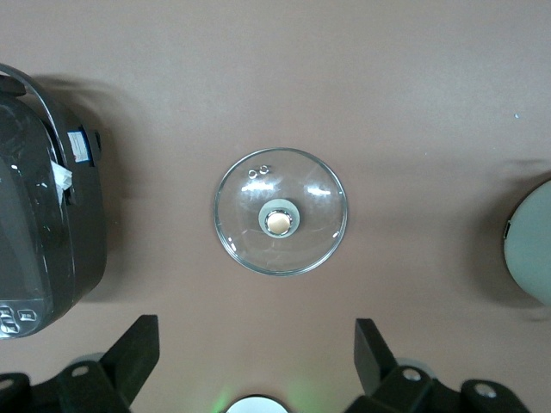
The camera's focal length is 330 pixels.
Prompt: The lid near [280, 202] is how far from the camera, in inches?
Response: about 22.5 inches

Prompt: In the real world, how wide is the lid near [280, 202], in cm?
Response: about 23.9 centimetres

